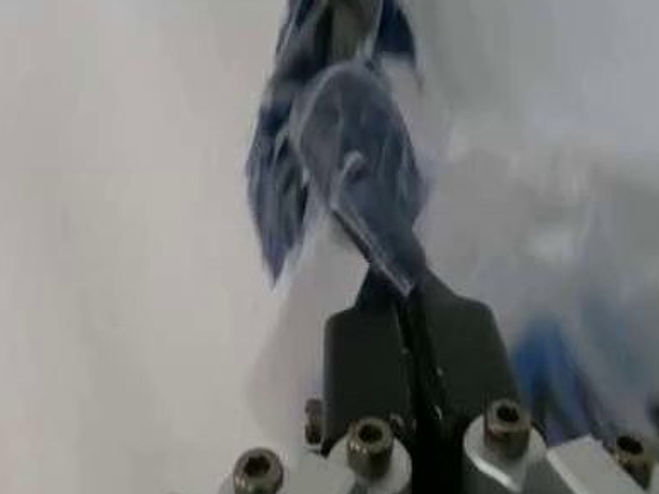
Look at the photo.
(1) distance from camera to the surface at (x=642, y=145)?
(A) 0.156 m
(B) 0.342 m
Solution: A
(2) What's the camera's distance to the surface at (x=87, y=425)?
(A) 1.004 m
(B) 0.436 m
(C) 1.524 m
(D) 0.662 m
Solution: B
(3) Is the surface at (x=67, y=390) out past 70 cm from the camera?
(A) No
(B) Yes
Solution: A
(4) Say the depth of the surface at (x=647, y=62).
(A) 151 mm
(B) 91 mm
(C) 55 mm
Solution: A
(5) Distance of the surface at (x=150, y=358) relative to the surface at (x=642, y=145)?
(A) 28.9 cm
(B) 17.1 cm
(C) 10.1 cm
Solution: A
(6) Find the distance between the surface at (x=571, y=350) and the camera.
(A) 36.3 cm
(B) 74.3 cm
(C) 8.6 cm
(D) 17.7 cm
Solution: D
